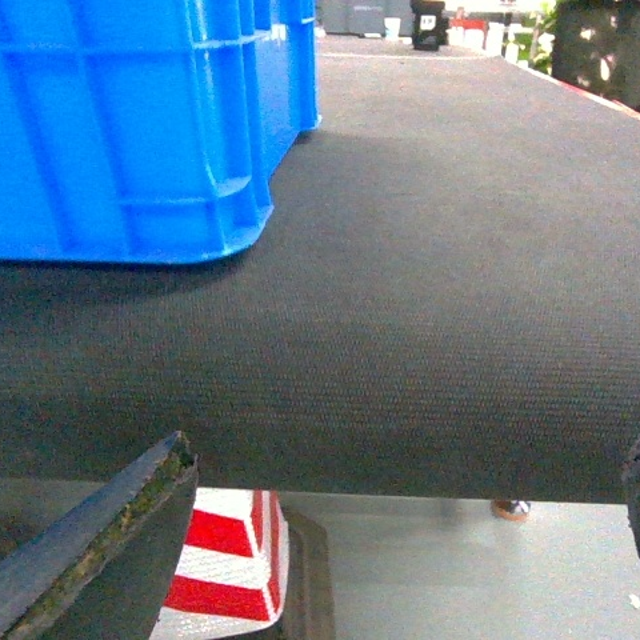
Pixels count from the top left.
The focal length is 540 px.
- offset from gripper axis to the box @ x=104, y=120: 10 centimeters left; 4 centimeters up
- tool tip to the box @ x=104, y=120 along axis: 12 centimeters
